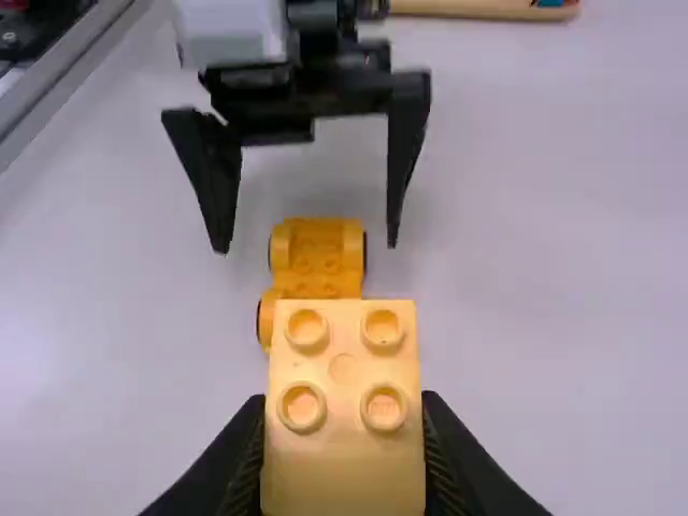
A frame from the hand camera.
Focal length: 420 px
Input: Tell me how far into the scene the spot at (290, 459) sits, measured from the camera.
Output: roughly 3.3 inches
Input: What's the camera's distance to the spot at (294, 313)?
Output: roughly 3.8 inches
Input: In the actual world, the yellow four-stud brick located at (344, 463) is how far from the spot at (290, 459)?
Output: roughly 0.4 inches
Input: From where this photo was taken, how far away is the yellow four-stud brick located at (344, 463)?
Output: roughly 3.3 inches
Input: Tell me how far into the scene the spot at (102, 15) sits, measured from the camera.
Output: roughly 17.0 inches
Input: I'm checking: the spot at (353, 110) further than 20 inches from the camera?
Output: no
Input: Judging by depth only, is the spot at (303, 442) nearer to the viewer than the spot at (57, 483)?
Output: yes
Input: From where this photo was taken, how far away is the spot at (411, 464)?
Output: roughly 3.3 inches
